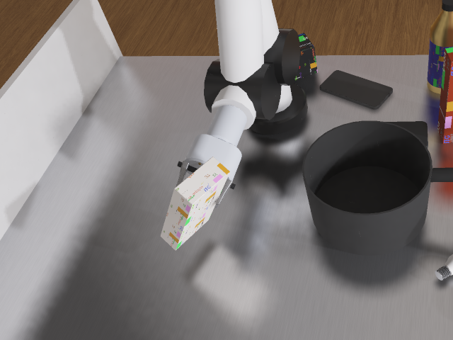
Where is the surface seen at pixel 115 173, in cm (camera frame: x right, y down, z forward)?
(-23.8, 0.7, 112.7)

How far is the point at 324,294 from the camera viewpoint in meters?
0.833

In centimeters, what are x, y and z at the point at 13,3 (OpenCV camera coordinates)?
(-161.9, -126.0, 400.4)

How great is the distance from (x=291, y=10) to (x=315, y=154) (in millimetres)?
2367

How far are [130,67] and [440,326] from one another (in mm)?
970

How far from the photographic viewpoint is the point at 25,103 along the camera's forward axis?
1.110 m

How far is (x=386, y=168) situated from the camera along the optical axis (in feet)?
3.163

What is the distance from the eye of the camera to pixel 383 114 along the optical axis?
1.062 meters

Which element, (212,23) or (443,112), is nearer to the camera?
(443,112)

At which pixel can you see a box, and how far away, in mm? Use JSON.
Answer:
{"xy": [193, 202], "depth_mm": 754}

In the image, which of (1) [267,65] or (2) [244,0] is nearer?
(2) [244,0]

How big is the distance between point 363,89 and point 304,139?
17.5 cm

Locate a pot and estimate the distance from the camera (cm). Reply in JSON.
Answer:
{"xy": [369, 184], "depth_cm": 94.9}

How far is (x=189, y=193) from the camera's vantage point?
0.761 m

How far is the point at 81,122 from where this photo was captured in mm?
1272

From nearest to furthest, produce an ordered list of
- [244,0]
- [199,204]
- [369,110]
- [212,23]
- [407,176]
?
[199,204]
[244,0]
[407,176]
[369,110]
[212,23]

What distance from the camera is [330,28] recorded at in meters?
2.877

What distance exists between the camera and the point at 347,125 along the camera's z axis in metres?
0.906

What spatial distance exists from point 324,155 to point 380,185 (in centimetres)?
11.5
